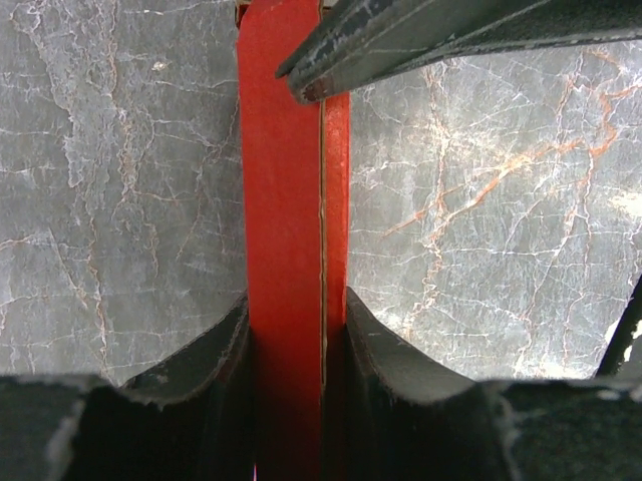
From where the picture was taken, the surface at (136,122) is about 17.0 cm away.
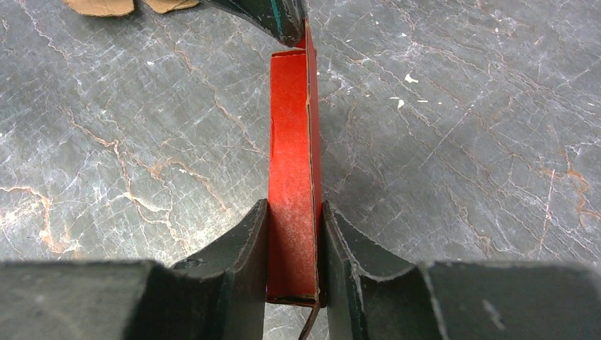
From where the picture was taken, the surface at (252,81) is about 25.9 cm away.
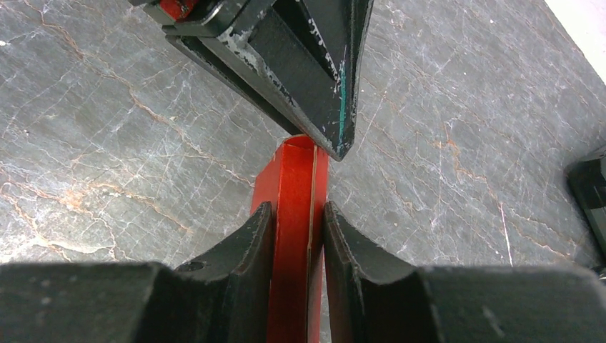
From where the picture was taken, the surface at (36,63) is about 19.1 cm away.
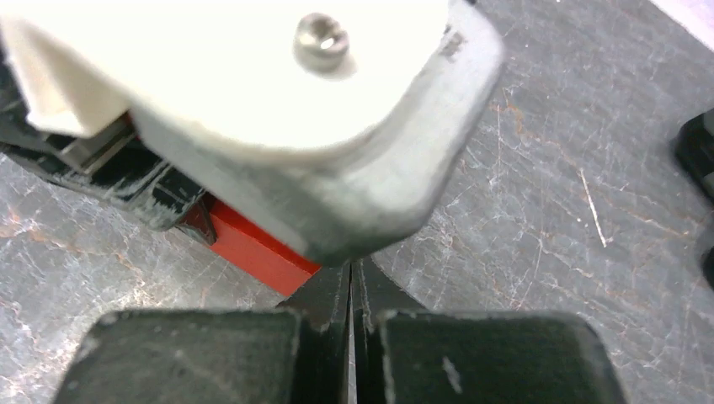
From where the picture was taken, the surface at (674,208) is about 31.4 cm away.
